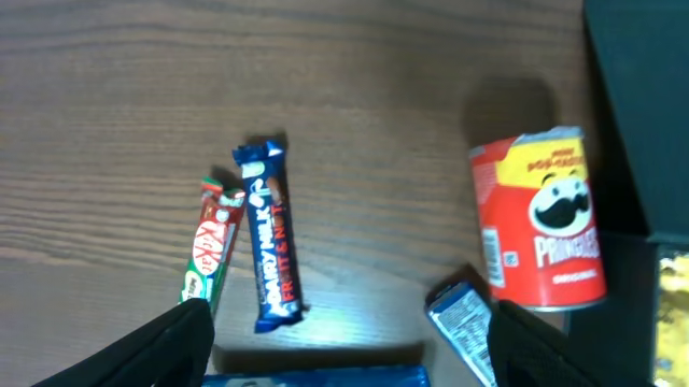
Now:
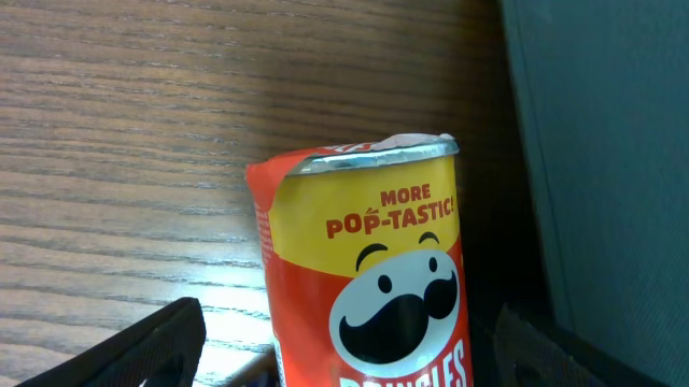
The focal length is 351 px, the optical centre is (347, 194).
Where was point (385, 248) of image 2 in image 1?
[555, 176]
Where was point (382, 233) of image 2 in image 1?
[553, 169]
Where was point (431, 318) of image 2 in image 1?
[578, 211]
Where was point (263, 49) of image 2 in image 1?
[459, 95]
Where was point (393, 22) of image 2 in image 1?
[533, 75]
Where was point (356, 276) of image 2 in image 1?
[542, 188]
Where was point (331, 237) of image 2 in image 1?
[529, 171]
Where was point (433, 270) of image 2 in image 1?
[577, 187]
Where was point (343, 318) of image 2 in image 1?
[536, 208]
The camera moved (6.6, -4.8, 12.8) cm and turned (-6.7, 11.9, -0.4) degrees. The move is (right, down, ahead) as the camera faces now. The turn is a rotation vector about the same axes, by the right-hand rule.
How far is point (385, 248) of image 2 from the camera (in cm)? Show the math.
Match in image 1: (555, 176)
Lens distortion: small
Without the rotation = (555, 176) rotated by (6.7, -11.9, 0.4) degrees = (468, 139)
Parallax in y = 139 − 248 = -109 px
Pixels from centre = 139 − 194 = -55 px
Depth = (focal length × move down − pixels from centre × move ahead) / parallax = (351 × (-4.8) − (-55) × 12.8) / (-109) = (-1684.8 − (-704)) / (-109) = -980.8 / (-109) = 9.0 cm
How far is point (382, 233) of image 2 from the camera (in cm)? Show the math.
Match in image 1: (553, 169)
Lens distortion: small
Without the rotation = (553, 169) rotated by (6.7, -11.9, 0.4) degrees = (467, 132)
Parallax in y = 132 − 233 = -101 px
Pixels from centre = 132 − 194 = -62 px
Depth = (focal length × move down − pixels from centre × move ahead) / parallax = (351 × (-4.8) − (-62) × 12.8) / (-101) = (-1684.8 − (-793.6)) / (-101) = -891.2 / (-101) = 8.8 cm
